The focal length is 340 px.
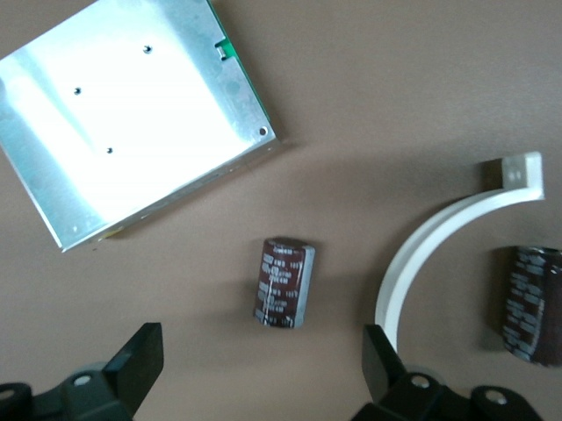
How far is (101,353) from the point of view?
0.745 ft

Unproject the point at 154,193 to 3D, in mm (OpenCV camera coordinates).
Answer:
(-66, -11, 173)

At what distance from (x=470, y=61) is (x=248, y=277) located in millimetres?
183

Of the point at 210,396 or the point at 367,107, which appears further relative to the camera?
the point at 210,396

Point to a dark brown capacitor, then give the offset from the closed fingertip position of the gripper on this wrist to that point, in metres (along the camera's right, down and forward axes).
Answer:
(285, 282), offset (0.011, -0.025, 0.021)

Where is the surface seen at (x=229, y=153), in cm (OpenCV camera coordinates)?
(-2.7, -3.0, 16.9)

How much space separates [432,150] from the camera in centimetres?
20.0

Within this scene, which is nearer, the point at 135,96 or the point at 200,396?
the point at 135,96

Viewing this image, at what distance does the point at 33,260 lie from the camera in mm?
222

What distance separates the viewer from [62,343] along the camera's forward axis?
228 mm

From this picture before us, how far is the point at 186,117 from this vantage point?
0.168 meters

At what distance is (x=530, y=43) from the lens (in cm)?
19.1

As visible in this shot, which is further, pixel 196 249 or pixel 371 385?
pixel 196 249

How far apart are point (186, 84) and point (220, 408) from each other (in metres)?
0.203

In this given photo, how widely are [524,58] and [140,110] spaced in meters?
0.213

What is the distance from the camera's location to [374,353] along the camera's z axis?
0.129 m

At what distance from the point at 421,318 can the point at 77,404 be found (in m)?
0.187

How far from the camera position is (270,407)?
0.737 feet
